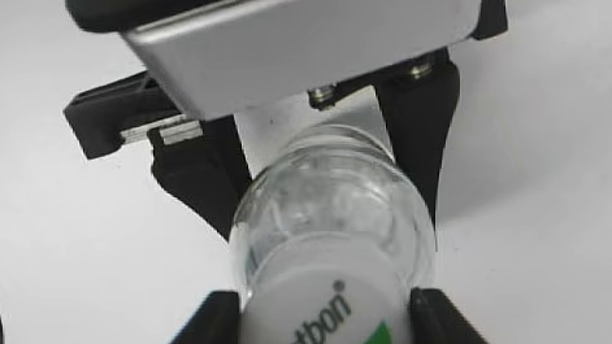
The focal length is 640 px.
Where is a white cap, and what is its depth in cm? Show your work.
Position in the image: (325, 322)
Endpoints: (241, 335), (411, 335)
Span in the image = 411 − 241 = 170 px
True span ≈ 2.9 cm
Depth = focal length × true span ÷ span in the image = 640 × 2.9 ÷ 170 = 10.9 cm
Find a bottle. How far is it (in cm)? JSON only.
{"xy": [331, 240], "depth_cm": 11.3}
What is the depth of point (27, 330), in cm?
29.8
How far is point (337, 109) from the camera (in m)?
0.27
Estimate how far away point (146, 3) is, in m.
0.12
